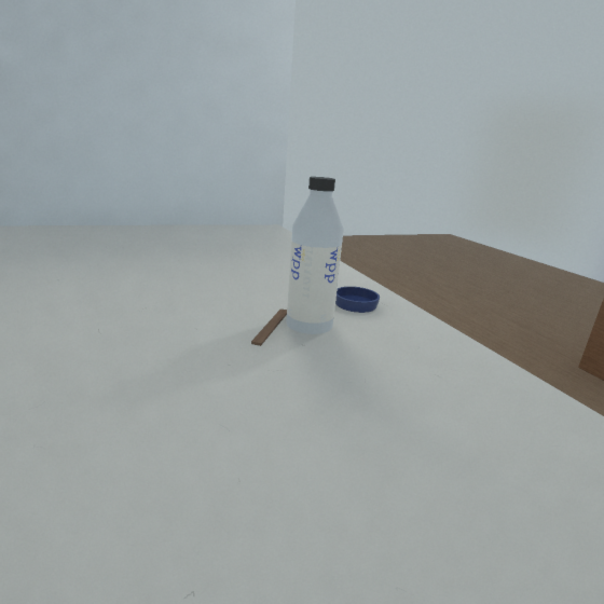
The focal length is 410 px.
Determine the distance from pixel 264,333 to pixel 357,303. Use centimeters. 15.4 cm
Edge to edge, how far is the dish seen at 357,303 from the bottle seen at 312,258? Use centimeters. 4.4 cm
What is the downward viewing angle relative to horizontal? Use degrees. 21 degrees
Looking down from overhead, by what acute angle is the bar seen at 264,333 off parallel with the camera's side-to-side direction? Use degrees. 75 degrees
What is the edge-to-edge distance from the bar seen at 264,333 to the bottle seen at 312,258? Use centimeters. 0.6 cm
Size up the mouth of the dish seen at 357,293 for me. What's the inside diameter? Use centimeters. 6.1 cm
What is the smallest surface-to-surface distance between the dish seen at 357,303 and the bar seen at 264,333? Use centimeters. 7.7 cm
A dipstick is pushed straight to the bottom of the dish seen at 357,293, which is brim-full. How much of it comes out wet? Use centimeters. 1.3 cm
